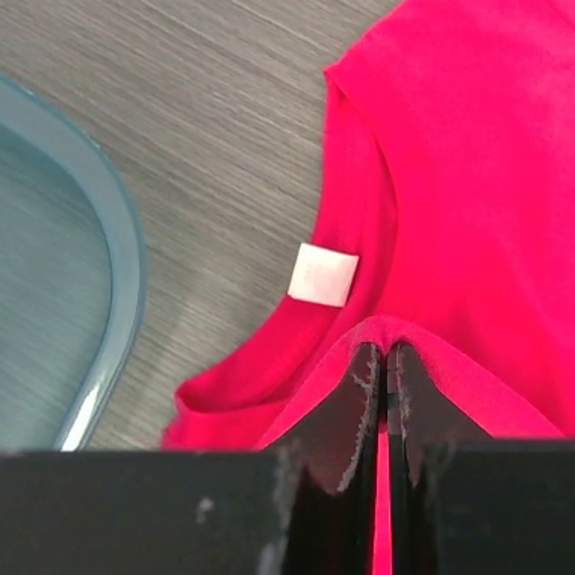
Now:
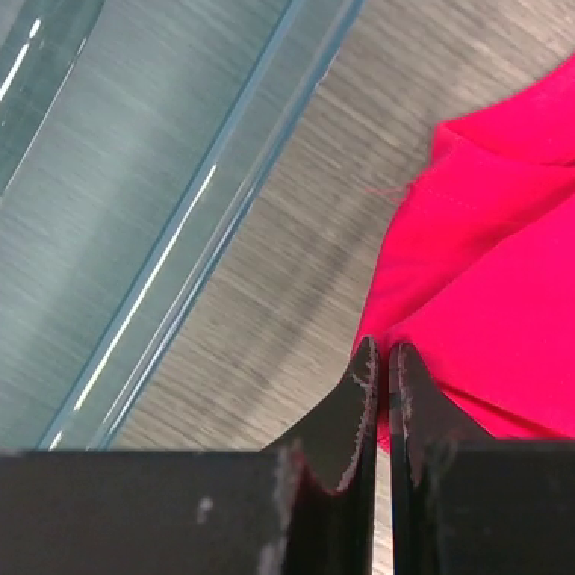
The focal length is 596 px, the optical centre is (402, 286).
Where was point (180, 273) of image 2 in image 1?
hidden
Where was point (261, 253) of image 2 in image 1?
hidden
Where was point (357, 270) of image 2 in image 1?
hidden
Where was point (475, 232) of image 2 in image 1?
hidden
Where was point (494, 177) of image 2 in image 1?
hidden
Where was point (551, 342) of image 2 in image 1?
out of view
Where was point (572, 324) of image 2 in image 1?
out of view
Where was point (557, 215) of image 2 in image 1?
hidden
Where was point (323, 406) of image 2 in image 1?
on the gripper
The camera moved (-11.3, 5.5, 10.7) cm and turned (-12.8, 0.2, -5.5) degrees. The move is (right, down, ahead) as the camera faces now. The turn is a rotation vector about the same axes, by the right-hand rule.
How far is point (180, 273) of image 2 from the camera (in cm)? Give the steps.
Match in image 1: hidden, so can't triangulate
Depth by eye ≈ 18.8 cm
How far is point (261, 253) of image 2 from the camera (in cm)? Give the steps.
Match in image 1: hidden, so can't triangulate
Depth by eye ≈ 18.9 cm
